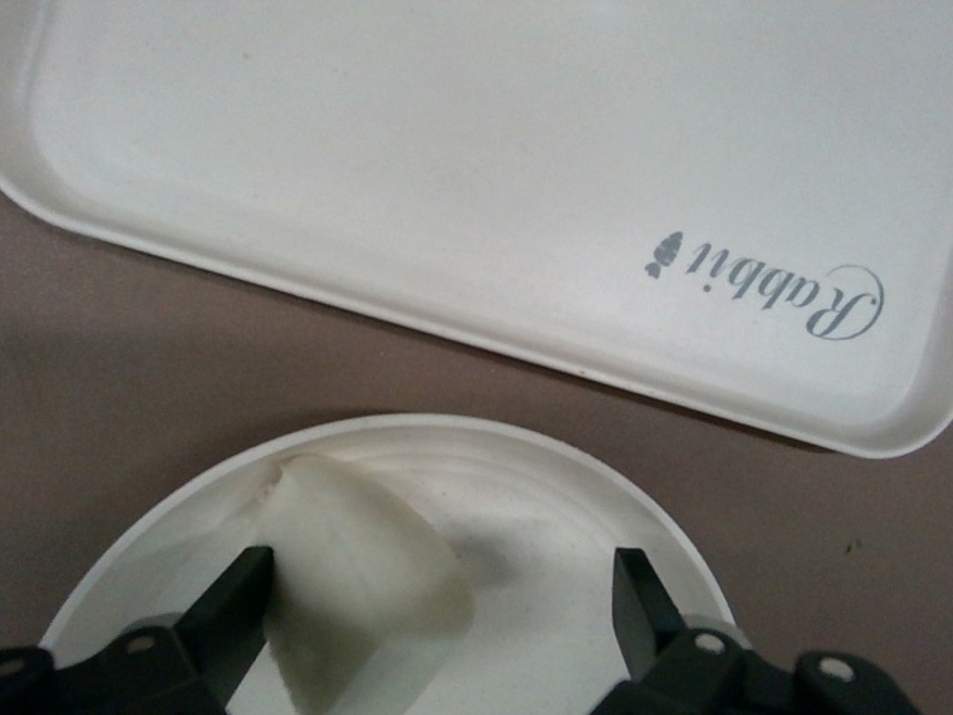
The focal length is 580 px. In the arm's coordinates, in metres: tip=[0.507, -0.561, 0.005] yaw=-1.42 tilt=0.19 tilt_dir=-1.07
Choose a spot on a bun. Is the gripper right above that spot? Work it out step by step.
Bun: pixel (358, 574)
Spot straight below the gripper: (444, 582)
Error right in the picture ≈ -0.023 m
Error up in the picture ≈ 0.016 m
Picture right, in the arm's axes = (cos(yaw), sin(yaw)) = (cos(-1.42), sin(-1.42)) = (0.150, -0.989)
Picture up, in the arm's axes = (-sin(yaw), cos(yaw)) = (0.989, 0.150)
Move = error right × picture right + error up × picture up = -0.023 × (0.150, -0.989) + 0.016 × (0.989, 0.150) = (0.012, 0.025) m
New position = tip + move = (0.507, -0.561) + (0.012, 0.025) = (0.519, -0.536) m
Distance to move = √(0.012² + 0.025²) = 0.028 m
Lined up (within 0.02 m)? 0.028 ≥ 0.02, so no
